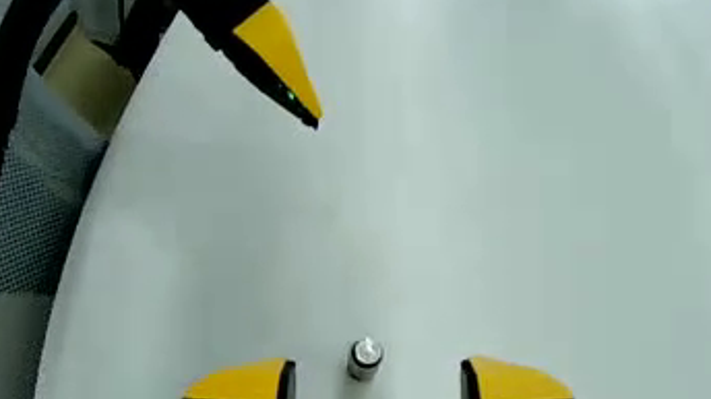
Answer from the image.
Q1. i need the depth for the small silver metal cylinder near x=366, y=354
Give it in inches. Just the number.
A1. 7.0

